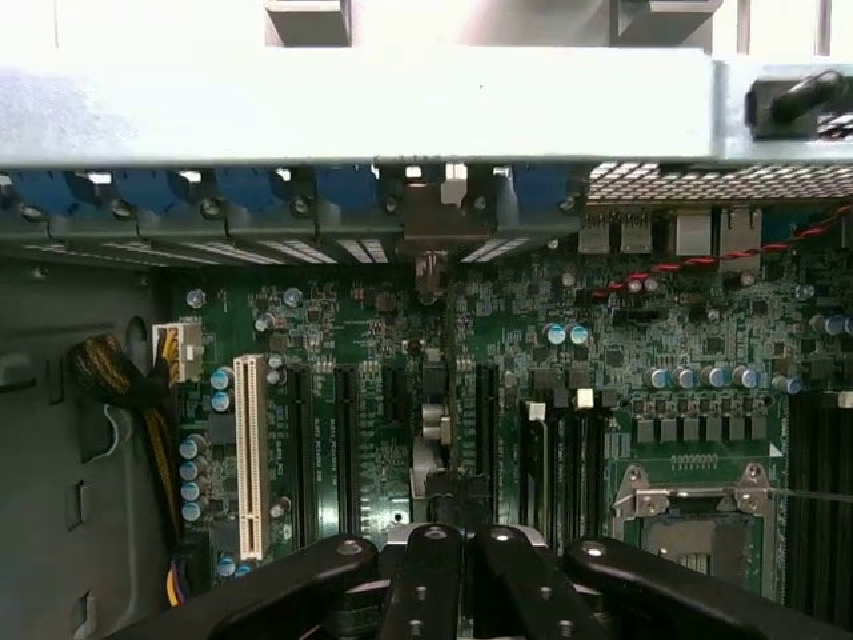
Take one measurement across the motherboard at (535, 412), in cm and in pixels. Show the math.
Real size: about 27.2 cm
Endpoints: (178, 403), (791, 419)
Size in pixels = sqrt((791 - 178)^2 + (419 - 403)^2) = 613 px
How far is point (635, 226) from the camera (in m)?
0.212
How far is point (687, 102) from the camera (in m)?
0.080
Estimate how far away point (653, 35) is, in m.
0.221
